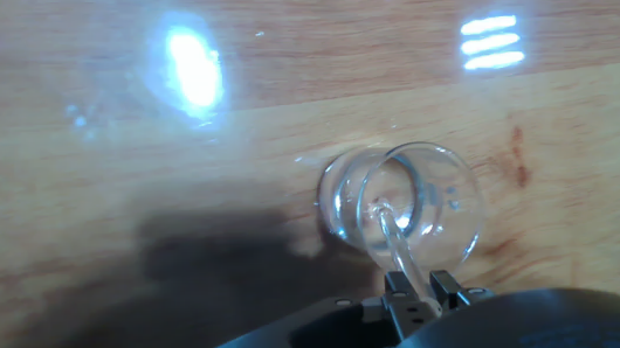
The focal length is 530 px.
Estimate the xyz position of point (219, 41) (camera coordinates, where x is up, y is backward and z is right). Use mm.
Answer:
(92, -369, -63)

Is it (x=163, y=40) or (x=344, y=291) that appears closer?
(x=163, y=40)

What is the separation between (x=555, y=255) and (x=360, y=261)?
174mm

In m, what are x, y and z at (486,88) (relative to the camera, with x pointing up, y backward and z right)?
(0.069, -0.421, 0.142)

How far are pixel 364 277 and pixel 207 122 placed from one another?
0.166 m

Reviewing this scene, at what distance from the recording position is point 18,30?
33.9cm

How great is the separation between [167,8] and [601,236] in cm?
39.9

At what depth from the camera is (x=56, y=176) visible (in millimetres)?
351

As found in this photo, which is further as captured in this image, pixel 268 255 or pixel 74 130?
pixel 268 255

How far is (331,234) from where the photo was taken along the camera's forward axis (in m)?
0.398

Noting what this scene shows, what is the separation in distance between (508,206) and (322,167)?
6.40 inches

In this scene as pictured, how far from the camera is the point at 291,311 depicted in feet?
1.298

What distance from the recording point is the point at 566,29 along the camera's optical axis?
1.432 feet

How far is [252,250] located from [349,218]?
0.242ft

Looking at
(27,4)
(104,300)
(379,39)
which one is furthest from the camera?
(379,39)

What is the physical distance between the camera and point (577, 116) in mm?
443

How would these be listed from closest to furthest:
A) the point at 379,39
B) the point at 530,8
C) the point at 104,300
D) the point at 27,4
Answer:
1. the point at 27,4
2. the point at 104,300
3. the point at 379,39
4. the point at 530,8

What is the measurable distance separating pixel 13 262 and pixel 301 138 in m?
0.205

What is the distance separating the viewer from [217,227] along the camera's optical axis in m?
0.378

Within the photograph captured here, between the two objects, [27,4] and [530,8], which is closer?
[27,4]

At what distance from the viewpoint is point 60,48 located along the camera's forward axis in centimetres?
34.6

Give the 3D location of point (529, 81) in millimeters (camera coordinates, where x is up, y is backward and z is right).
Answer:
(77, -430, 181)

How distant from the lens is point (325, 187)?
386mm
